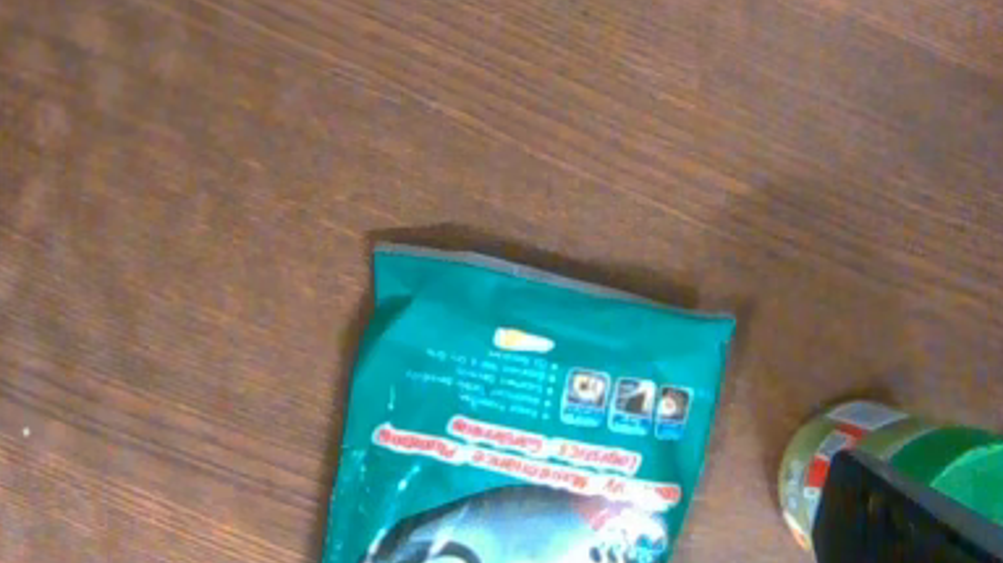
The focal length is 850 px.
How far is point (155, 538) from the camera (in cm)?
32.4
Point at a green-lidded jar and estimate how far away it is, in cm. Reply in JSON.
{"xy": [996, 475], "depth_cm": 25.6}
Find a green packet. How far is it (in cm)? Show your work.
Pixel: (538, 378)
Edge pixels: (342, 454), (682, 519)
Size in the image = √((682 - 342)² + (519 - 454)²) = 346 px
Actual size ≈ 12.8 cm
Distance = focal length × actual size / size in the image = 850 × 12.8 / 346 = 31.4 cm
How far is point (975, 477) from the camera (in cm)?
25.6
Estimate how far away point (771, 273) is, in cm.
34.5
